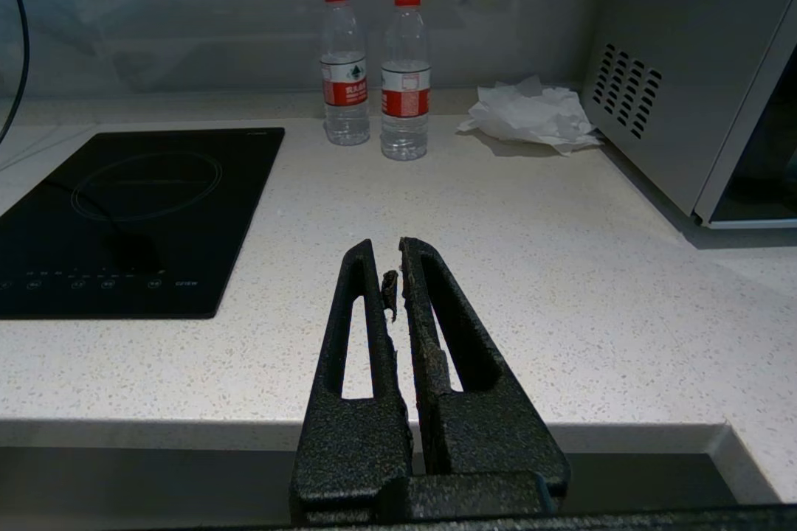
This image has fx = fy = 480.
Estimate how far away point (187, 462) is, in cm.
37.4
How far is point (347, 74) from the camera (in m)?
0.620
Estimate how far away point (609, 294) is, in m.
0.418
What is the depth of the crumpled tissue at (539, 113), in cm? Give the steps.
Real size: about 16.7 cm
Edge pixels: (477, 99), (595, 126)
Size in pixels = sqrt((595 - 477)^2 + (126 - 99)^2) = 121 px
Depth = focal length * real size / size in pixels = 480 * 16.7 / 121 = 66.2 cm
